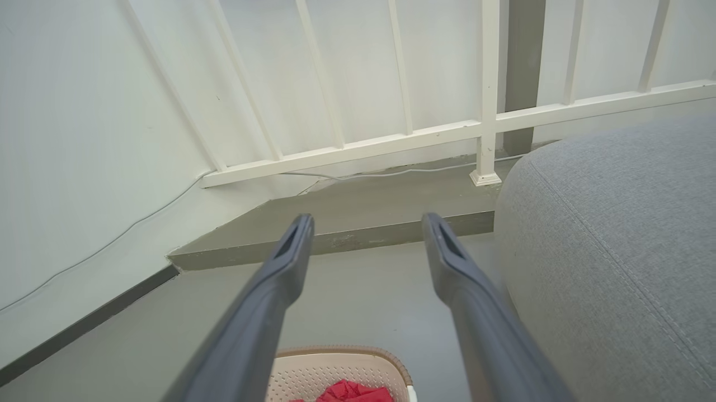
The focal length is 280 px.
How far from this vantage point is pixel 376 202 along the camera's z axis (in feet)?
2.718

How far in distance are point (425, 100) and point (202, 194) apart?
779 millimetres

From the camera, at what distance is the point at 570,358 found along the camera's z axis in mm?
264

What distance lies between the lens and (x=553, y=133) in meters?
0.868

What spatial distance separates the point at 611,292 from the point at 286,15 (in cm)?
93.9

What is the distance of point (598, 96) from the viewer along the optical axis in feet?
2.165

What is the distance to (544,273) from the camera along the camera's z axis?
1.028 ft

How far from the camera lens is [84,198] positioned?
673 millimetres

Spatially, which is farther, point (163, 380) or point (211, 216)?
point (211, 216)

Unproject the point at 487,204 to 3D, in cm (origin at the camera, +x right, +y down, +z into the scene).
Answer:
(33.2, 1.3, 69.8)

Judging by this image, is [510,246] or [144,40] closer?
[510,246]

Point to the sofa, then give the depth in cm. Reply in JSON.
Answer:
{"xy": [609, 234], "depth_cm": 25.2}

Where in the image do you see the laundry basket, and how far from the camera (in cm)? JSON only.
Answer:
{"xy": [336, 368], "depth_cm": 42.4}

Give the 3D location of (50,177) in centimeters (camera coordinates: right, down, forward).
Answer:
(-73.4, -5.1, 61.9)

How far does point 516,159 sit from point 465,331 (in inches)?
36.69

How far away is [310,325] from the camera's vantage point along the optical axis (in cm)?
61.1

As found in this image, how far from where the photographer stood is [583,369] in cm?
24.3

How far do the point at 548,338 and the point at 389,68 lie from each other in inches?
31.48

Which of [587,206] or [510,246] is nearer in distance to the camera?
[587,206]
